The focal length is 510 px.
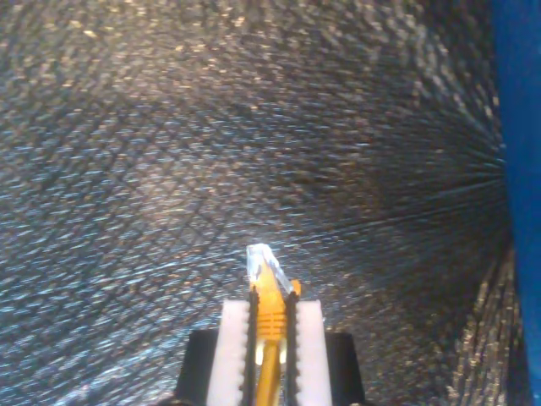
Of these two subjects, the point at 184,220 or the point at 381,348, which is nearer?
the point at 184,220

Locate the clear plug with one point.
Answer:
(260, 260)

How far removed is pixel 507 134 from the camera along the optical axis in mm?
350

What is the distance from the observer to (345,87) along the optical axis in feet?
1.042

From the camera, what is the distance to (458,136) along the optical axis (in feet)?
1.117

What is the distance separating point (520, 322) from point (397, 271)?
0.308ft

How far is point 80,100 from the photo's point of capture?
0.910ft

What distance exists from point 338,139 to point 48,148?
0.164m

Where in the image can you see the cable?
[269,339]

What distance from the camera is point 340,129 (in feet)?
1.040

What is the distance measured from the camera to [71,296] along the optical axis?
0.273 meters

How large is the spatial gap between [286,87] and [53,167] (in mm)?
137

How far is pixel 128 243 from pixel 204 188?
0.169 ft

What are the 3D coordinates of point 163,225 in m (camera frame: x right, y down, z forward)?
(-0.063, 0.014, 0.288)

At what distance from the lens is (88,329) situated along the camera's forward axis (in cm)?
27.4

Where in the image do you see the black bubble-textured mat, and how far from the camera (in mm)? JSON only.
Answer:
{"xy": [212, 127], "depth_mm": 297}

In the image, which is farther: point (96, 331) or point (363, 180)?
point (363, 180)

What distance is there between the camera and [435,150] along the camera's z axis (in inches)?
13.19

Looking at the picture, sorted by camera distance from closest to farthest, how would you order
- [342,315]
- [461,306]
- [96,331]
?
[96,331], [342,315], [461,306]

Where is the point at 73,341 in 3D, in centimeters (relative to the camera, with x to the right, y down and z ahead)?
(-10.6, 7.4, 27.2)
